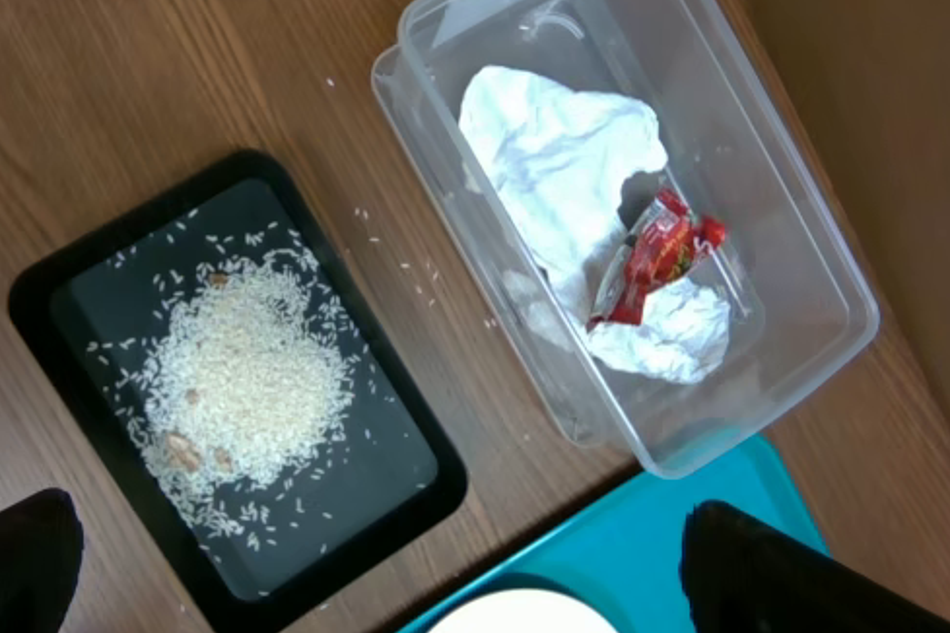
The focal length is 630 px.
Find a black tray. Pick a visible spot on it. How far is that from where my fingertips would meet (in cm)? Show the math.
Where the fingertips would meet: at (379, 526), depth ~ 9.5 cm
Black tray: at (86, 298), depth ~ 41.0 cm
Forward = object depth - fingertip depth = 41.0 - 9.5 = 31.5 cm
Right of the fingertips ~ -19.4 cm
Down from the fingertips ~ -3.7 cm
Distance = sqrt(forward**2 + right**2 + down**2) = sqrt(31.5**2 + (-19.4)**2 + (-3.7)**2) = 37.2 cm
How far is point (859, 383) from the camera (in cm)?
51.1
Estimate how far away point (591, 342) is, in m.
0.437
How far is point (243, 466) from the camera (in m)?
0.424
